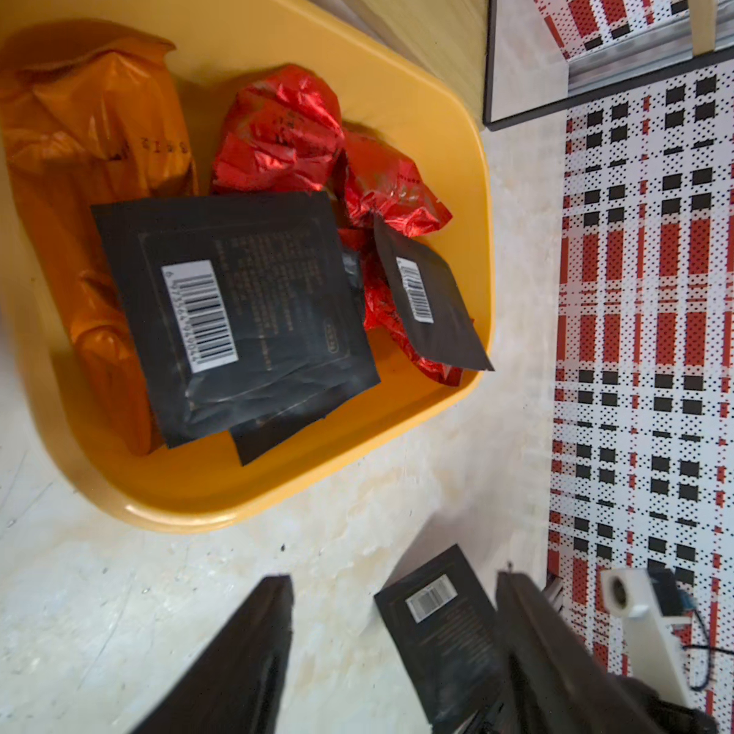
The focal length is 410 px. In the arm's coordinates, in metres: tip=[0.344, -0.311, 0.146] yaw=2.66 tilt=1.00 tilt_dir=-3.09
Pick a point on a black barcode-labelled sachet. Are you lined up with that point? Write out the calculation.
Black barcode-labelled sachet: pixel (208, 340)
Spot straight below the gripper: (234, 526)
Offset right in the picture ≈ 0.004 m
Offset up in the picture ≈ 0.057 m
Picture right, in the arm's axes = (cos(yaw), sin(yaw)) = (cos(2.66), sin(2.66)) = (-0.886, 0.463)
Picture up, in the arm's axes = (-sin(yaw), cos(yaw)) = (-0.463, -0.886)
Move = offset right × picture right + offset up × picture up = 0.004 × (-0.886, 0.463) + 0.057 × (-0.463, -0.886) = (-0.030, -0.049) m
Target = tip + move = (0.344, -0.311) + (-0.030, -0.049) = (0.314, -0.360) m
Length of the move = √((-0.030)² + (-0.049)²) = 0.057 m
Lined up (within 0.02 m)? 0.057 ≥ 0.02, so no
